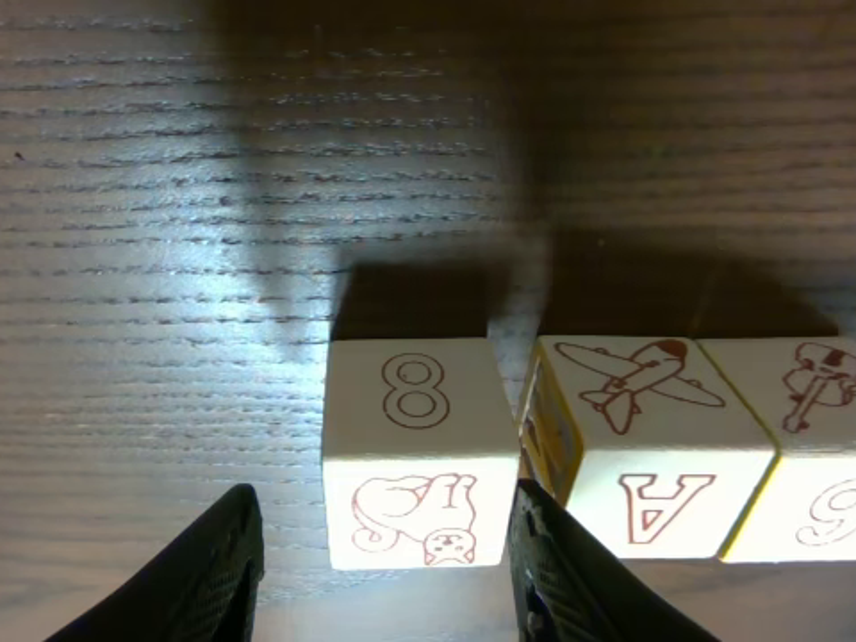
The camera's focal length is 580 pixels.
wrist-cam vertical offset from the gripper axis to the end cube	up 1.6 centimeters
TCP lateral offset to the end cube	right 7.2 centimeters
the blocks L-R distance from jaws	right 0.6 centimeters
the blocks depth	8.5 centimeters
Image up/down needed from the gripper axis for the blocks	up
